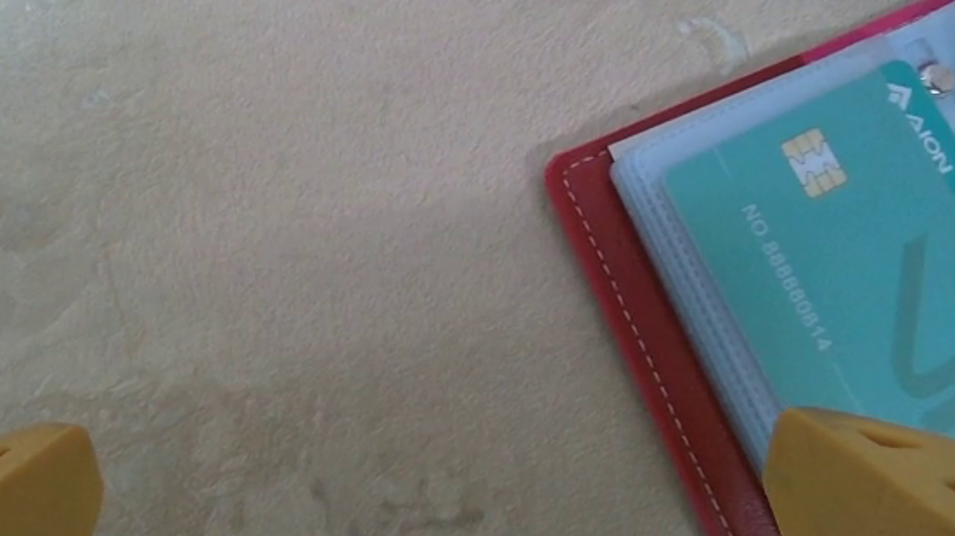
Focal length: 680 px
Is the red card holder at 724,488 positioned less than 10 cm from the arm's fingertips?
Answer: yes
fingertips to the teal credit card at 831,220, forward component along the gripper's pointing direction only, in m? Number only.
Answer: 0.035
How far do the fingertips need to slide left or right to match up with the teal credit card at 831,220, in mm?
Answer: 71 to the right
